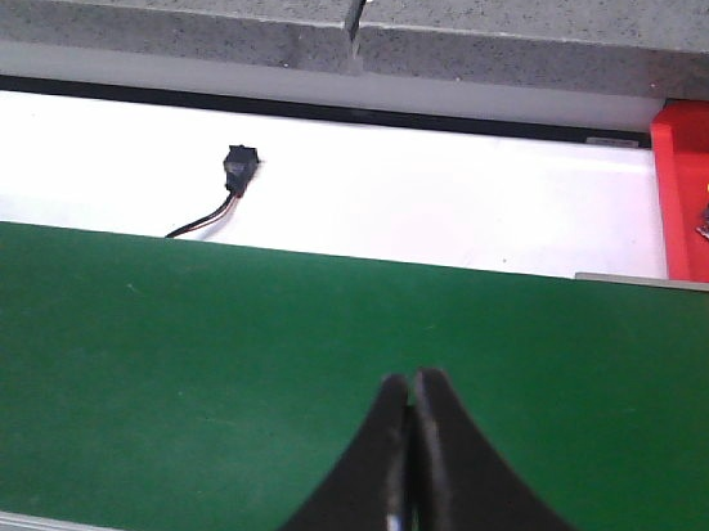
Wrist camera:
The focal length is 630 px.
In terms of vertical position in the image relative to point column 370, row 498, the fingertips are further up.
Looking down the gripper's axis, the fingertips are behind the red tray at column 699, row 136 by 14.2 in.
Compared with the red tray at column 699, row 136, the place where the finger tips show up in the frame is lower.
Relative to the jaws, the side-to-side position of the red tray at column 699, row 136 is 8.0 in to the right.
